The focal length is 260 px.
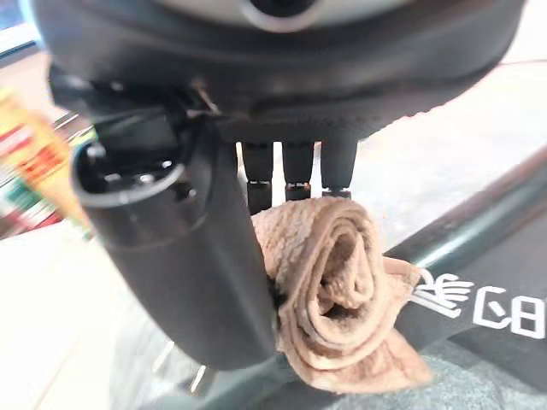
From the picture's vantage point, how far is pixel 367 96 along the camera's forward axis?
5.5 centimetres

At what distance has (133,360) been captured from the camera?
215mm

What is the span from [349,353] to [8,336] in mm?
444

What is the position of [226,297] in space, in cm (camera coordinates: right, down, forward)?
(-1.4, 2.4, 7.4)

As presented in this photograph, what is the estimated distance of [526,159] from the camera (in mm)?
185

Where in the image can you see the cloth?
(337, 289)

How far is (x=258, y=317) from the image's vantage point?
0.275 ft

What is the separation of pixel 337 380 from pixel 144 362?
0.178m

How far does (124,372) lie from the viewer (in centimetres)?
21.0

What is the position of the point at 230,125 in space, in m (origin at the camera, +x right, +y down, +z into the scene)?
(-0.011, -0.022, 0.064)

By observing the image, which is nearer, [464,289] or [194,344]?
[194,344]

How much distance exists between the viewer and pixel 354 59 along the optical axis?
49mm

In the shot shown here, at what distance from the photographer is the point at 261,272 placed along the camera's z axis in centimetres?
8.4

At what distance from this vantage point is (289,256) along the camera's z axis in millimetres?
94

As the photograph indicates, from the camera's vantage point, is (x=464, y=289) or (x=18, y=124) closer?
(x=464, y=289)

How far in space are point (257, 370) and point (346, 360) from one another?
0.081 m

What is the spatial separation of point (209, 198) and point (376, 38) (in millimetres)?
46
